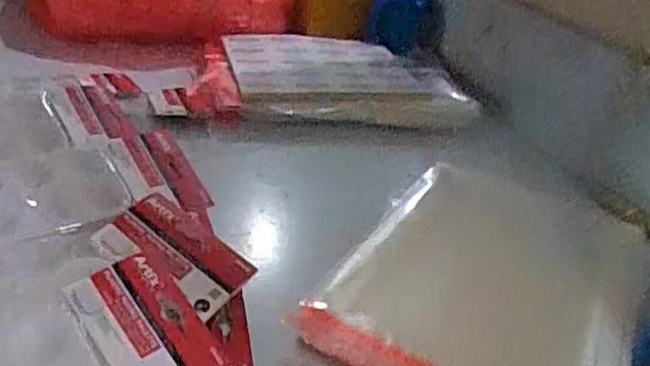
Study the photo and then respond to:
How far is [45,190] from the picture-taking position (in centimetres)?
51.6

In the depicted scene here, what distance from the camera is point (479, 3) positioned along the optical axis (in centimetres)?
88.3

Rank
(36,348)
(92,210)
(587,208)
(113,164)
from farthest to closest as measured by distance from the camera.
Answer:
(587,208)
(113,164)
(92,210)
(36,348)

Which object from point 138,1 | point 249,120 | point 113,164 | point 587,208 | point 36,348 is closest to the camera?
point 36,348

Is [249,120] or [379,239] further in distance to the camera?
[249,120]

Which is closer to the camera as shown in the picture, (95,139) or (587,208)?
(95,139)

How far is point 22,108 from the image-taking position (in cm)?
58.8

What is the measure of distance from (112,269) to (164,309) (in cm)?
4.3

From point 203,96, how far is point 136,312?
1.249 ft

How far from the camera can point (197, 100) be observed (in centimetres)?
74.5

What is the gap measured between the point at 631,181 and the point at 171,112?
50.3 cm

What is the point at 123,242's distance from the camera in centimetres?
44.8

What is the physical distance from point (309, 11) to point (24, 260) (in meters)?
0.680

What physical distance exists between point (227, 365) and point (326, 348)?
8.0cm

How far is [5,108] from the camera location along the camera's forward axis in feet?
1.866

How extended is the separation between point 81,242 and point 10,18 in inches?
28.11

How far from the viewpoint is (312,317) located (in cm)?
47.5

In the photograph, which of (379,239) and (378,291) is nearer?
(378,291)

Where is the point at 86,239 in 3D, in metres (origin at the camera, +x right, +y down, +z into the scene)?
(-0.167, 0.040, 0.456)

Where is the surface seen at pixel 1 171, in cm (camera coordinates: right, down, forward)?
(-25.8, -0.9, 51.6)

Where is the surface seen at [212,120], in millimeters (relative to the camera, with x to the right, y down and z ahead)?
(-129, -71, 739)

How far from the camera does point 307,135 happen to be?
0.731 m

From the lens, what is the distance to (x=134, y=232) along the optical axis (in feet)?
1.490
